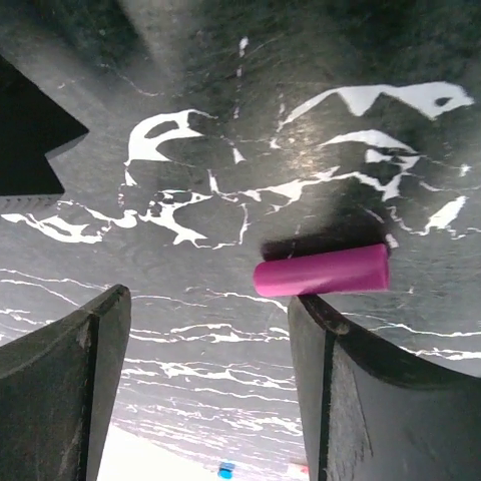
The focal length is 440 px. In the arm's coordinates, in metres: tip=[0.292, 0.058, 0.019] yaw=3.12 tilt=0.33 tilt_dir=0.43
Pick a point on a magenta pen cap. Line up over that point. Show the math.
Magenta pen cap: at (320, 272)
Spot straight below the gripper: (216, 270)
Gap right in the picture ≈ 0.033 m
Gap up in the picture ≈ 0.028 m
Picture right, in the arm's axes = (cos(yaw), sin(yaw)) = (cos(3.12), sin(3.12)) = (-1.000, 0.022)
Picture up, in the arm's axes = (-sin(yaw), cos(yaw)) = (-0.022, -1.000)
Move = gap right * picture right + gap up * picture up = 0.033 * (-1.000, 0.022) + 0.028 * (-0.022, -1.000) = (-0.034, -0.027) m
Target = tip + move = (0.292, 0.058) + (-0.034, -0.027) = (0.258, 0.031) m
Length of the move = sqrt((-0.034)^2 + (-0.027)^2) = 0.043 m
Lined up to begin with (within 0.02 m)? 0.043 >= 0.02, so no
